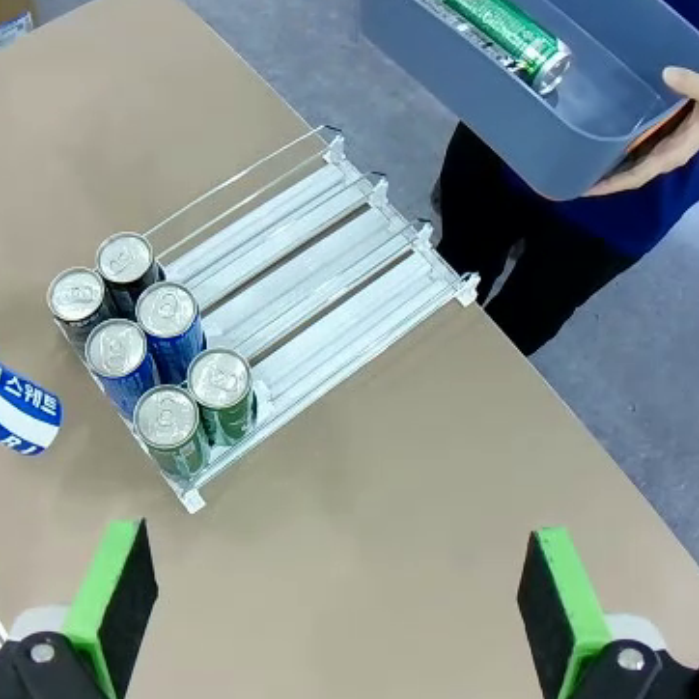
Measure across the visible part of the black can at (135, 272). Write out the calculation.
Actual size ≈ 5.0 cm
Opposite edges: (105, 285), (157, 263)
Size in pixels = √((157 − 105)² + (285 − 263)²) = 56 px
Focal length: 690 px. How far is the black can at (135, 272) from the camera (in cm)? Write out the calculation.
Distance from the camera = focal length × actual size ÷ size in pixels = 690 × 5.0 ÷ 56 = 61.6 cm
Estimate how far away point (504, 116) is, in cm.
49.1
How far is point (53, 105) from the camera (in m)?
0.811
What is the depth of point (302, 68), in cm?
197.6
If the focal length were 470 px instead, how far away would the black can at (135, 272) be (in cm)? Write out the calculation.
Distance from the camera = focal length × actual size ÷ size in pixels = 470 × 5.0 ÷ 56 = 42.0 cm
